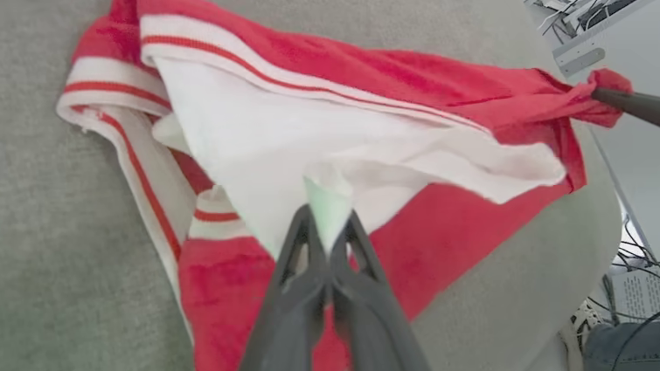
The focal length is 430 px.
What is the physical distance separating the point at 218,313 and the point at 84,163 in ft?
0.231

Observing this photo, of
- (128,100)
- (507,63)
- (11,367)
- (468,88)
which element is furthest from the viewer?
(507,63)

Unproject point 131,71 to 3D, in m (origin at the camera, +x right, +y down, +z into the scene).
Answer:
(-0.076, -0.044, 0.160)

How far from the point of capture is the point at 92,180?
14.9 cm

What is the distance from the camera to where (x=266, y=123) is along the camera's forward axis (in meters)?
0.176

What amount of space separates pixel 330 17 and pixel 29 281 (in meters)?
0.197

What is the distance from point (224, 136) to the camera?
16.4 centimetres

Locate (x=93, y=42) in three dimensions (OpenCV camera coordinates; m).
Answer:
(-0.089, -0.054, 0.156)

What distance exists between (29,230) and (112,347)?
4.6 cm

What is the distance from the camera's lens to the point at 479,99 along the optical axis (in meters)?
0.312

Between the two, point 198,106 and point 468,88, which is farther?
point 468,88

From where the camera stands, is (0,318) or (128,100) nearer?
(0,318)

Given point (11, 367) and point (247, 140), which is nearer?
point (11, 367)

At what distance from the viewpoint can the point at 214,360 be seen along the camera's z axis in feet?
0.502

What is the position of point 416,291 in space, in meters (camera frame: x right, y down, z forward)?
(0.045, 0.055, 0.233)

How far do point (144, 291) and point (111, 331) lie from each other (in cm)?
1.6

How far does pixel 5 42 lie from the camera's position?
0.477 feet

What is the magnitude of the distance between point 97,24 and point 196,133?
0.192ft

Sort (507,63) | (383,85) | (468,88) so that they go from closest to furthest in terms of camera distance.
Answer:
1. (383,85)
2. (468,88)
3. (507,63)

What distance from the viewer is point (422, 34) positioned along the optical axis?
0.996ft

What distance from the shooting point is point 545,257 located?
33.3cm

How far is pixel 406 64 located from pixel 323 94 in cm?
8.3

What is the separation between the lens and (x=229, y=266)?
0.516ft
